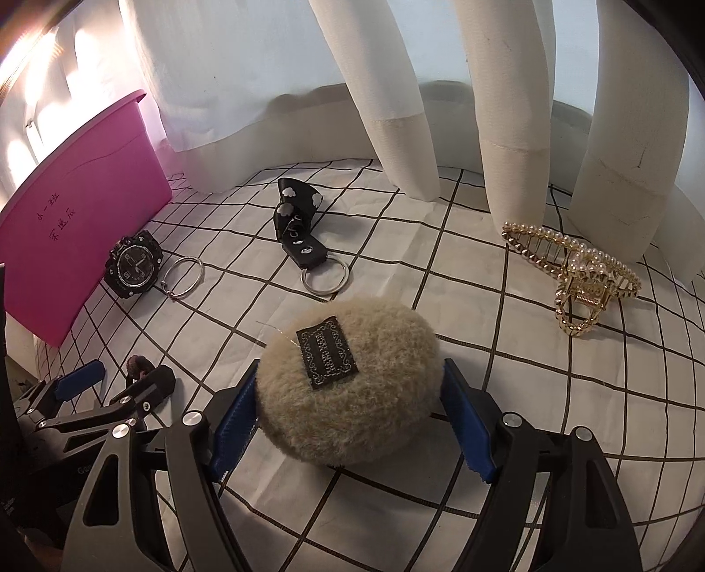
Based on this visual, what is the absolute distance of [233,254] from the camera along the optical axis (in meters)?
0.201

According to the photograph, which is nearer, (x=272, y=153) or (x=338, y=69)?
(x=338, y=69)

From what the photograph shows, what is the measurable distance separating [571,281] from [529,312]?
0.031 m

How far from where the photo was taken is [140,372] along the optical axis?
0.441 feet

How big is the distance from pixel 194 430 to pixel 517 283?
172 mm

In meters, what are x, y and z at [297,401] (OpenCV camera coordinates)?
(-0.019, 0.033, 0.083)

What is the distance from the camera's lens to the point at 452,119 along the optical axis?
196 millimetres

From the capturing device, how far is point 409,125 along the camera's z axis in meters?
0.151

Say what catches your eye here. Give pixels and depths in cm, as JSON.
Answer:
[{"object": "beige fluffy pouch", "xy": [347, 383], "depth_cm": 8.3}]

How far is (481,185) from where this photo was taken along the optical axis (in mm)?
206

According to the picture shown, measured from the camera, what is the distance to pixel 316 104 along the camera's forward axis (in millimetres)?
231

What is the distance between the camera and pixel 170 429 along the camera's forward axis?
0.203 ft

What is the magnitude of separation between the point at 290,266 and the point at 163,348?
112 mm

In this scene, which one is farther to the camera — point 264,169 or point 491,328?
point 264,169

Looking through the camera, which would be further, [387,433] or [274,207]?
[274,207]

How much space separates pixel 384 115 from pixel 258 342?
0.165 metres

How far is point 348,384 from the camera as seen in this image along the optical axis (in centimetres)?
8.3

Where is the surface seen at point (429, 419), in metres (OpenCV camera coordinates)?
(0.033, 0.053, 0.109)
